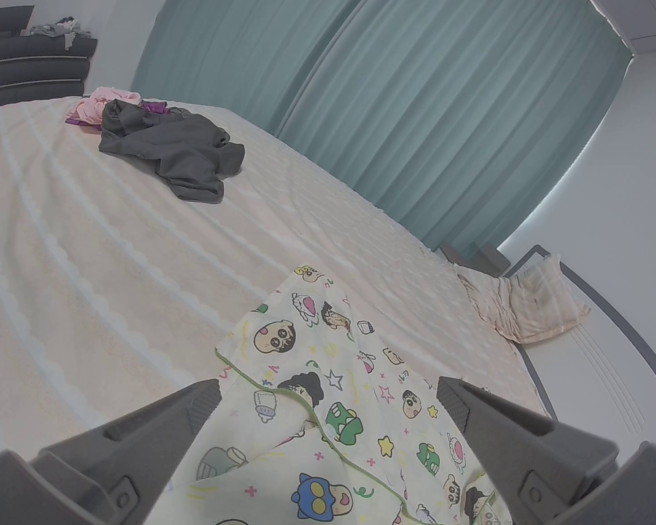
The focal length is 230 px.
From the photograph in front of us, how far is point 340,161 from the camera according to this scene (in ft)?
4.66

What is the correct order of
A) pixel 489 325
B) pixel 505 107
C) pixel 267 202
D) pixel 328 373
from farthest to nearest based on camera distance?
pixel 505 107, pixel 489 325, pixel 267 202, pixel 328 373

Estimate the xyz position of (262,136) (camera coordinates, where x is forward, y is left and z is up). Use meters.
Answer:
(1.030, 0.317, 0.613)

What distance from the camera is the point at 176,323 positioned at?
0.678 ft

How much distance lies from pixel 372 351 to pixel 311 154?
4.574 feet

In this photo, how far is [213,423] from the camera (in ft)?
0.51

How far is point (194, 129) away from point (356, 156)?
116.2 centimetres

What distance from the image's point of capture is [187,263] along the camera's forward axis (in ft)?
0.89

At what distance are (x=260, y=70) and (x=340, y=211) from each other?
1281 millimetres

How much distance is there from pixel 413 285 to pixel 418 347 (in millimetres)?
264

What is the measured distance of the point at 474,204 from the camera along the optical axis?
55.17 inches

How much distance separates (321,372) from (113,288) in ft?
0.80

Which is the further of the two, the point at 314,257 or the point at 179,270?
the point at 314,257

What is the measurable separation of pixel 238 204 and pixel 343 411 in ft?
1.33

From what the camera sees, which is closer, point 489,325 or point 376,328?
point 376,328

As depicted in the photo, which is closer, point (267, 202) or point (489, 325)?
point (267, 202)

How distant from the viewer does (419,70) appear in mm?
1077

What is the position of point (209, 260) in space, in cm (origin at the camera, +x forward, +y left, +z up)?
(29.8, 16.2, 0.4)

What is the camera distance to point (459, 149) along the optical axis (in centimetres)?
124.0

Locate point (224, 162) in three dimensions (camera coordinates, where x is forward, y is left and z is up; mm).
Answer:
(469, 229, 222)

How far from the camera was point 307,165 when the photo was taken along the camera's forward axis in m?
1.04

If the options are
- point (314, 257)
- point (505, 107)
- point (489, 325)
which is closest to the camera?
point (314, 257)

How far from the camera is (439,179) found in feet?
4.43
